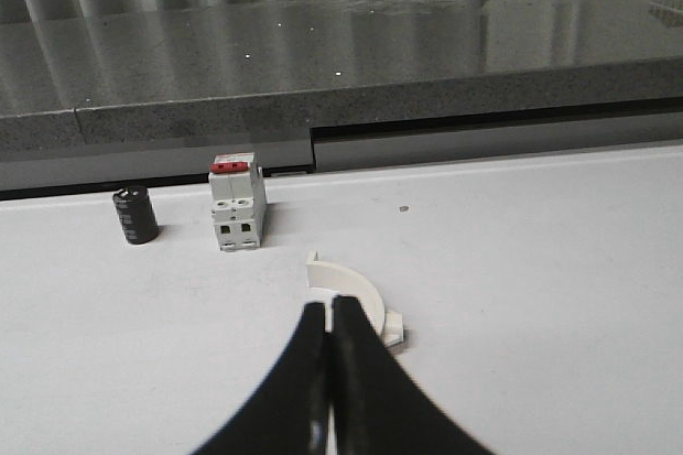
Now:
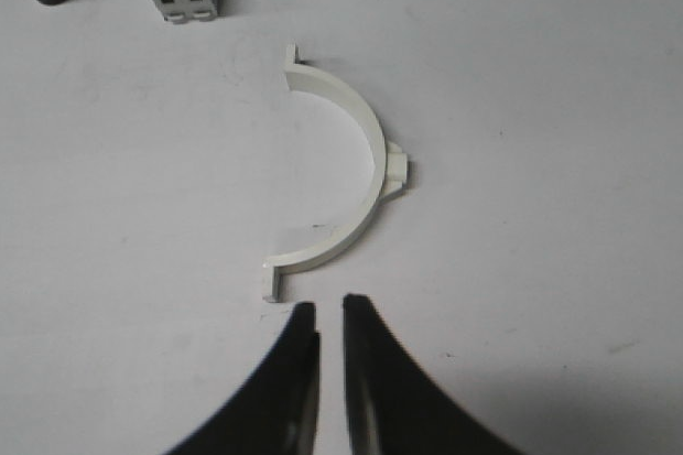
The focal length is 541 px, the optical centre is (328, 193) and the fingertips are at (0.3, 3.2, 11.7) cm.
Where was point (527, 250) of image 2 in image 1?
[515, 391]
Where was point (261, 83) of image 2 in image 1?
[287, 283]
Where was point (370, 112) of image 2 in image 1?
[372, 288]
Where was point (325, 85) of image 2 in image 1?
[337, 273]
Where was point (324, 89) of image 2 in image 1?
[336, 279]
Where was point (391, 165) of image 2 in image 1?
[389, 321]
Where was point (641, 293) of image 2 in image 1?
[629, 424]
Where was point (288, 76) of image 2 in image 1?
[308, 270]
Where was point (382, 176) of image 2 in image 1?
[381, 328]
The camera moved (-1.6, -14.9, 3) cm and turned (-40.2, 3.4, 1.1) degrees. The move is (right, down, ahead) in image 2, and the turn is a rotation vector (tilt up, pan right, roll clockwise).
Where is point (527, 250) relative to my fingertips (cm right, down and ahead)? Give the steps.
Same point in image 1: (515, 391)
Lens distortion: small
Without the rotation = (515, 391) rotated by (40.2, -3.4, -1.1) degrees = (479, -8)
Disparity in y = -8 - 250 = -258 px
Pixels from centre = -8 - 193 = -201 px
Depth = (focal length * move down - pixels from centre * move ahead) / disparity = (541 * (-14.9) - (-201) * 3) / (-258) = (-8060.9 - (-603)) / (-258) = -7457.9 / (-258) = 28.9 cm
Right of the camera = (x - centre x) * depth / focal length = (527 - 328) * 28.9 / 541 = 10.6 cm
Down from the camera = (y - centre y) * depth / focal length = (250 - 193) * 28.9 / 541 = 3.0 cm
Offset = (right, down, depth) - fingertips = (10.6, 3.0, 28.9) - (0.3, 3.2, 11.7) = (10.3, -0.2, 17.2) cm
Between the fingers? no
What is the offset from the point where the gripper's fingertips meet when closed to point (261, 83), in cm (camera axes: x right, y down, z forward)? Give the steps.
Same point in image 1: (287, 283)
Lens distortion: small
Without the rotation = (287, 283) rotated by (40.2, -3.4, -1.1) degrees = (242, -128)
Disparity in y = -128 - 83 = -211 px
Pixels from centre = -128 - 193 = -321 px
Depth = (focal length * move down - pixels from centre * move ahead) / disparity = (541 * (-14.9) - (-321) * 3) / (-211) = (-8060.9 - (-963)) / (-211) = -7097.9 / (-211) = 33.6 cm
Right of the camera = (x - centre x) * depth / focal length = (261 - 328) * 33.6 / 541 = -4.2 cm
Down from the camera = (y - centre y) * depth / focal length = (83 - 193) * 33.6 / 541 = -6.8 cm
Offset = (right, down, depth) - fingertips = (-4.2, -6.8, 33.6) - (0.3, 3.2, 11.7) = (-4.5, -10.0, 21.9) cm
Between the fingers? no
